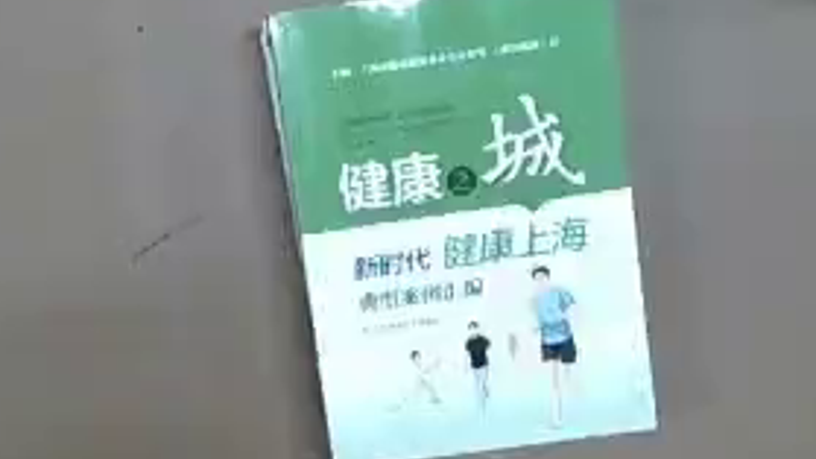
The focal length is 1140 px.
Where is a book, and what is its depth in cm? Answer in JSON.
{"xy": [451, 115], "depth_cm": 57.4}
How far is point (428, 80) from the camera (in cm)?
57.1
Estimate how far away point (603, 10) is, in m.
0.56
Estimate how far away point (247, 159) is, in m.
0.62
